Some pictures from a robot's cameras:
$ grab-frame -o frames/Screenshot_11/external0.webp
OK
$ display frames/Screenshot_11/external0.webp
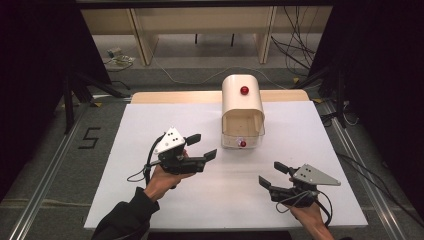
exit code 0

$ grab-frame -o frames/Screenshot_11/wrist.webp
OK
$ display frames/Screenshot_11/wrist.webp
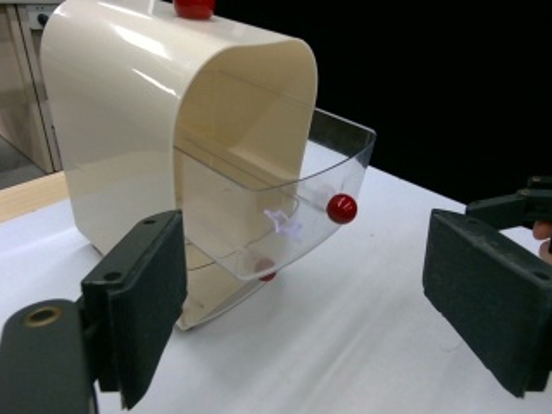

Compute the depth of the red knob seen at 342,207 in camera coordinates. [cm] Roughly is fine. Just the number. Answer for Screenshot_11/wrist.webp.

21

